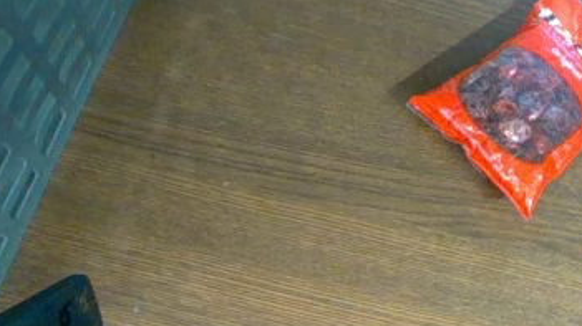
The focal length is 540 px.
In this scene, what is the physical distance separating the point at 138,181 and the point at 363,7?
0.21 metres

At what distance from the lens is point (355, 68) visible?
0.40 m

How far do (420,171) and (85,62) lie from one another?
0.23m

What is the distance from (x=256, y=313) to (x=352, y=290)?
0.06 m

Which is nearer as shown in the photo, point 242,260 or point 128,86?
point 242,260

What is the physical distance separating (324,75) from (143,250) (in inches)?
6.73

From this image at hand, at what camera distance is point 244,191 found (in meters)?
0.37

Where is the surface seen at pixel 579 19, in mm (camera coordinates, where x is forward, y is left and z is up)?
(393, -229, 114)

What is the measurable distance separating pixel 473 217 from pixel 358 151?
0.09 metres

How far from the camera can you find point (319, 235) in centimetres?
36.3

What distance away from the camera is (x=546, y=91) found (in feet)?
1.19

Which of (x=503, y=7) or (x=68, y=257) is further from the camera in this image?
(x=503, y=7)

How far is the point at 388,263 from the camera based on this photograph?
0.36m

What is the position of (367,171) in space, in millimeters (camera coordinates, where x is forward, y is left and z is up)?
(376, -54, -6)

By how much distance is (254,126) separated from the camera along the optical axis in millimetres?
386

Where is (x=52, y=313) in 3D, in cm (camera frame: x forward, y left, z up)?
(9.0, 3.6, -2.3)

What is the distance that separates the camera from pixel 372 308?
0.35 m

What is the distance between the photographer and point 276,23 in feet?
1.35

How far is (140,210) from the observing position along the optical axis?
1.207 feet

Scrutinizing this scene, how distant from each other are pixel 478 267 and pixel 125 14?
0.999ft

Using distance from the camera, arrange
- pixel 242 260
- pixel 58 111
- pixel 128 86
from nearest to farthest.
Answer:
pixel 58 111
pixel 242 260
pixel 128 86

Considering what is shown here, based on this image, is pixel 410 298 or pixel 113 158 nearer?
pixel 410 298

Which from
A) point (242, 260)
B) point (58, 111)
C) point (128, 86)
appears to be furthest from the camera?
point (128, 86)
